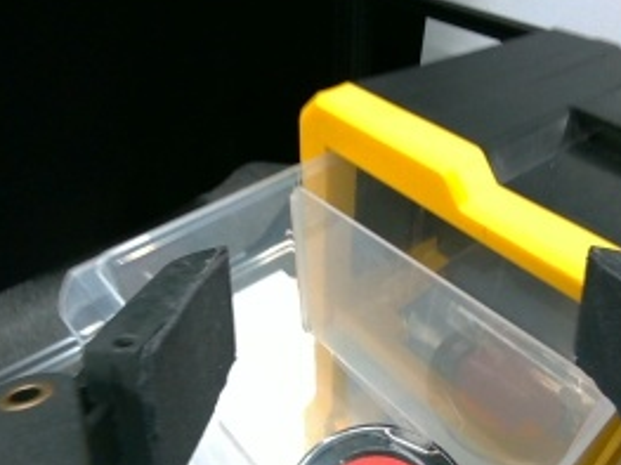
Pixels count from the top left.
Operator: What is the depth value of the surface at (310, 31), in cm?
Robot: 164.6 cm
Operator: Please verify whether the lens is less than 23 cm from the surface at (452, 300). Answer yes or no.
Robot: yes
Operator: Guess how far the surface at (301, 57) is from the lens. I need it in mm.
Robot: 1678 mm
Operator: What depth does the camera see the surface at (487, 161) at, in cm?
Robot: 14.8 cm
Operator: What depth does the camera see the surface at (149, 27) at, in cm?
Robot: 131.3 cm
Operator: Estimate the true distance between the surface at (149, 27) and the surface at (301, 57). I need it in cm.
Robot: 51.8 cm
